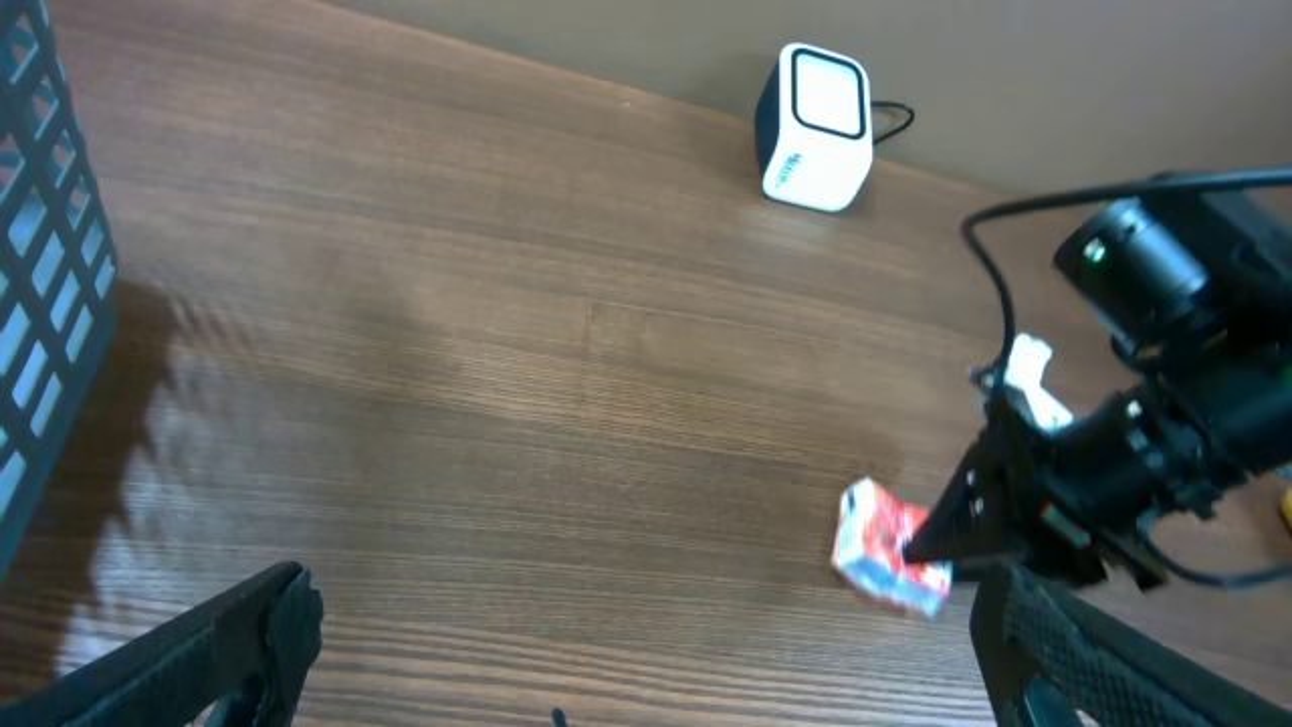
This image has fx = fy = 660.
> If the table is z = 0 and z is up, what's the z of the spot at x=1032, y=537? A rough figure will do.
approx. 0.10 m
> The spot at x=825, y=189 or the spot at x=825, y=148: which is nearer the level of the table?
the spot at x=825, y=189
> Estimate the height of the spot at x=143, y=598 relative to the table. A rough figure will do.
approx. 0.00 m
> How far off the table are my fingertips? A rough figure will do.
approx. 0.24 m
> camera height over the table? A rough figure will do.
approx. 0.33 m
